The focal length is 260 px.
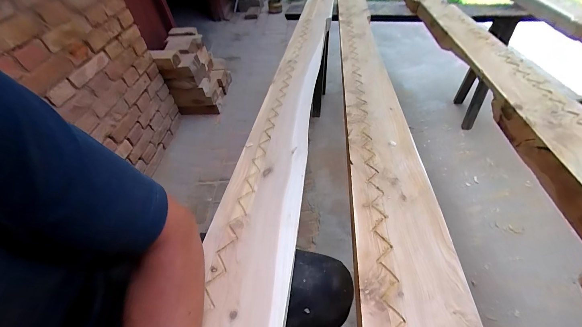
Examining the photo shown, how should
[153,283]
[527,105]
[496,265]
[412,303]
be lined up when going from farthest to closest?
[496,265] → [527,105] → [412,303] → [153,283]

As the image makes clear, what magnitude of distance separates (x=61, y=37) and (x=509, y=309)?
1761mm

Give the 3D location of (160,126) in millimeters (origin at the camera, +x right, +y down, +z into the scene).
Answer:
(-700, -199, 1411)

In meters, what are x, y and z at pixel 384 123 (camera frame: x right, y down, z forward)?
(0.199, -0.085, 0.558)

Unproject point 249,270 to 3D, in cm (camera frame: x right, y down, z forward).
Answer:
(-5.4, 14.1, 34.8)

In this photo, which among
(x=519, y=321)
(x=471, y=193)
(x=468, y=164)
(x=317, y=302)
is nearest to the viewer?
(x=317, y=302)

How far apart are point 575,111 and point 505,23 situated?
99.5cm

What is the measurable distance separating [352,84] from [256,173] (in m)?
0.37

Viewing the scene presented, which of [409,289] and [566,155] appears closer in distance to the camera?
[409,289]

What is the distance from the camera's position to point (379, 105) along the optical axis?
601 mm

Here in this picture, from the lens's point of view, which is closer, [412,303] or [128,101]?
[412,303]

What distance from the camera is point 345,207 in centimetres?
110.8

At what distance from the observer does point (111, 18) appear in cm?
117.8

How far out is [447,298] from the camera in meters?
0.31

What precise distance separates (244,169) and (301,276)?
0.674 ft

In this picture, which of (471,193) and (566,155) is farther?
(471,193)

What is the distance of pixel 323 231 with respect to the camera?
3.427ft

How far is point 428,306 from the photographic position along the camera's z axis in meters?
0.31

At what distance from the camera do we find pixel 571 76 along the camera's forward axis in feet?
5.00

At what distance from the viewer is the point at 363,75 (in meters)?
0.71

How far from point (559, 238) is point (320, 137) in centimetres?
100.5

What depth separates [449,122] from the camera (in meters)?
1.51

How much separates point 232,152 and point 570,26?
142.1cm
